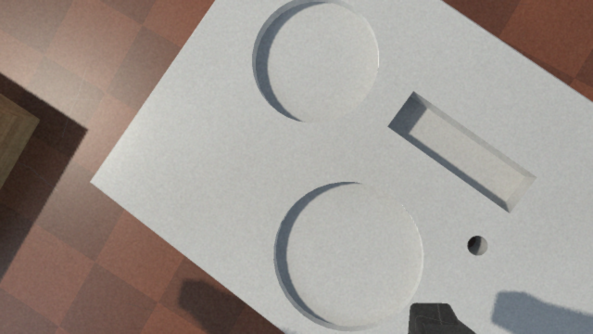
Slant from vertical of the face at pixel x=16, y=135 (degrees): 0 degrees
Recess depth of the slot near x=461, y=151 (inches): 0.4 in
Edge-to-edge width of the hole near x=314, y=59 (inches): 1.6 in
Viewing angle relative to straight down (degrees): 7 degrees
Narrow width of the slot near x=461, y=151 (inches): 0.5 in
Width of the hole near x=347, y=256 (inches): 1.8 in
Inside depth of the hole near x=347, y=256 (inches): 0.2 in
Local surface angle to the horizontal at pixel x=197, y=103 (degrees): 0 degrees
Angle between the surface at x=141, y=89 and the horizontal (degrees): 0 degrees
